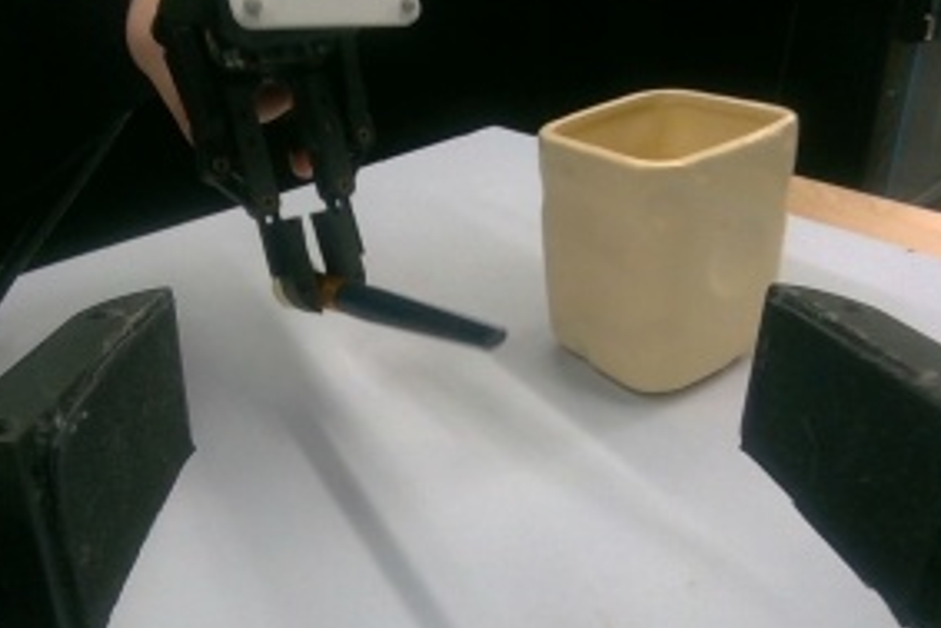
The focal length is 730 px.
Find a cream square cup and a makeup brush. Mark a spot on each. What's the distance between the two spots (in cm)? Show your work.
Cream square cup: at (666, 230), depth ~ 27.3 cm
Makeup brush: at (400, 314), depth ~ 26.5 cm
Gap in the image plane ~ 10.5 cm
Depth gap = 27.3 - 26.5 = 0.8 cm
Straight-line distance = sqrt(gap in the image plane**2 + depth gap**2) = sqrt(10.5**2 + 0.8**2) = 10.5 cm
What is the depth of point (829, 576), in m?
0.233
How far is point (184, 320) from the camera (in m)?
0.451
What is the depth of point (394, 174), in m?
0.627
